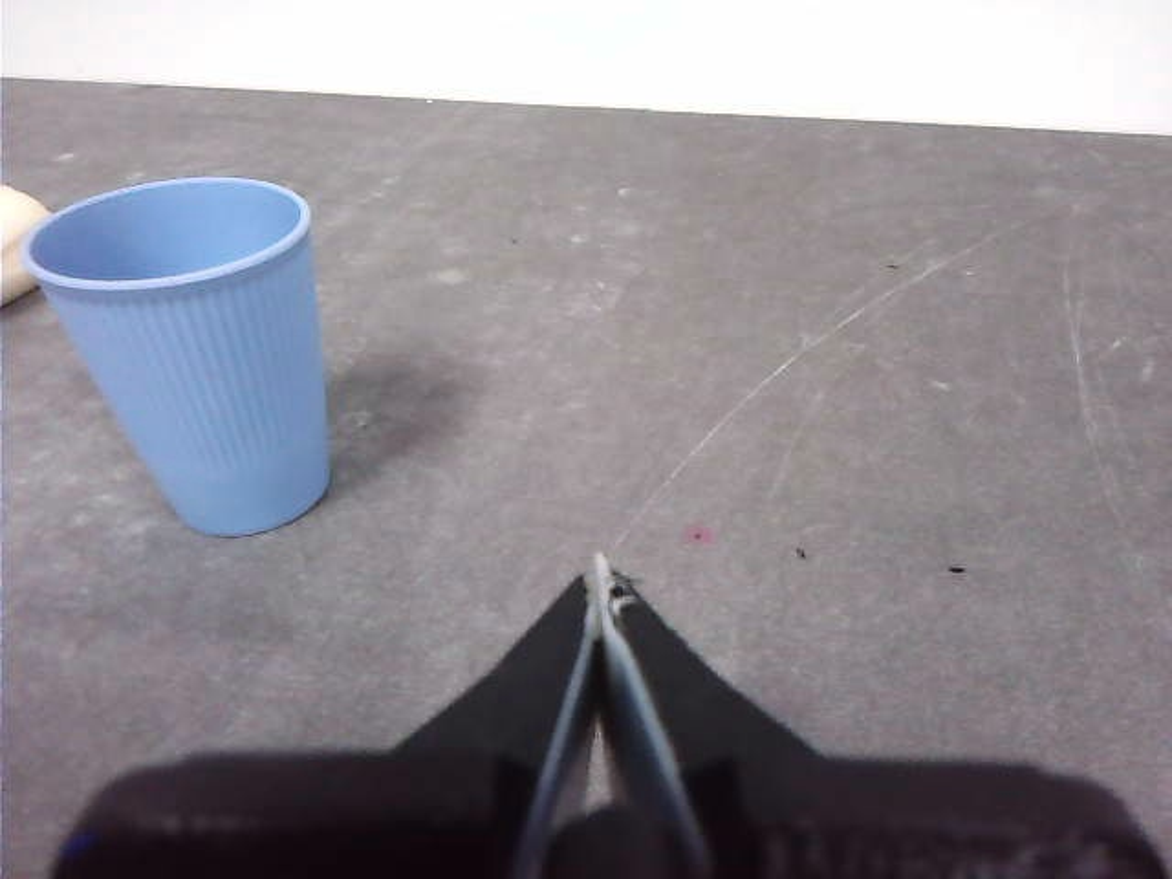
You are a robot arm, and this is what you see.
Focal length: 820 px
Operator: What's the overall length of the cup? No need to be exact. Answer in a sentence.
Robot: The longest measurement of the cup is around 12 cm.
